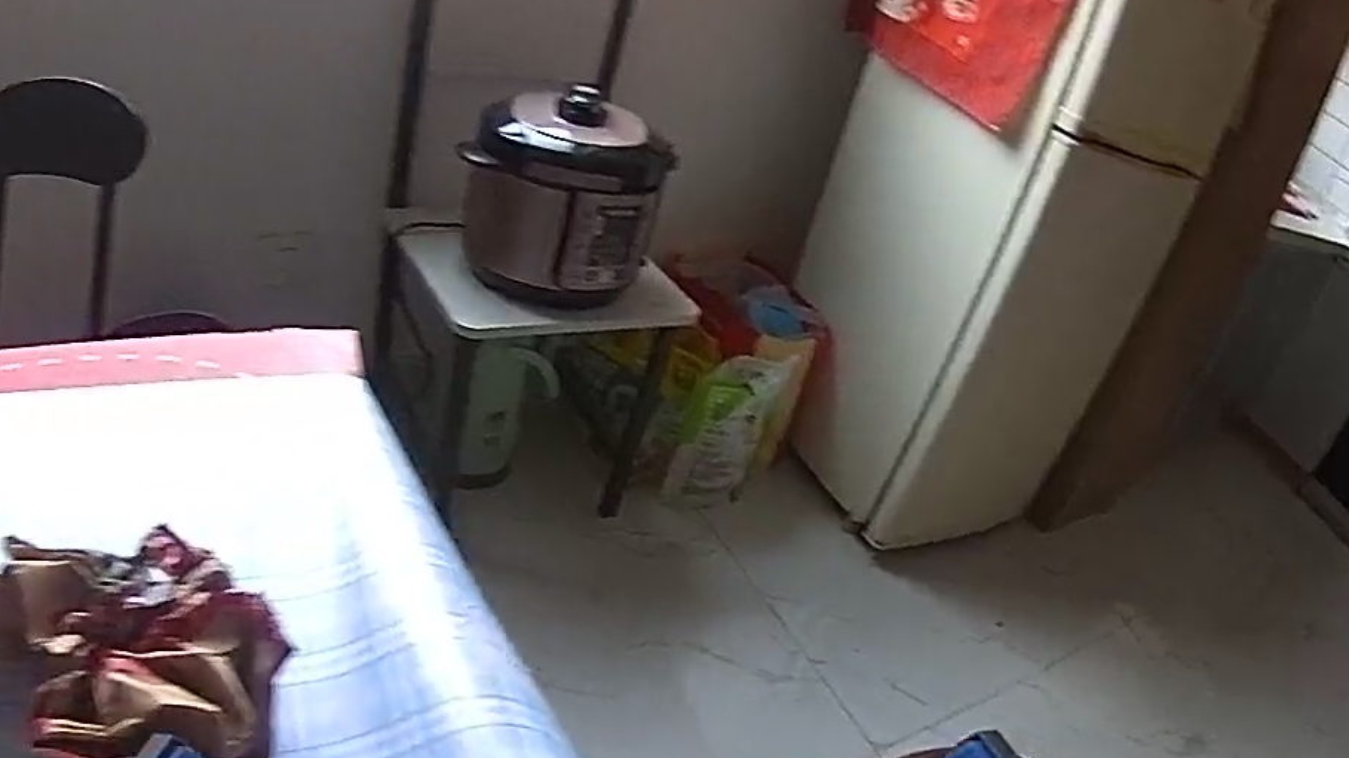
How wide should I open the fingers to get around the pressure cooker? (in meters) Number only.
0.26
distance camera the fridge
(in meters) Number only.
1.32
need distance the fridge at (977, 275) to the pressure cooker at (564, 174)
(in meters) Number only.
0.68
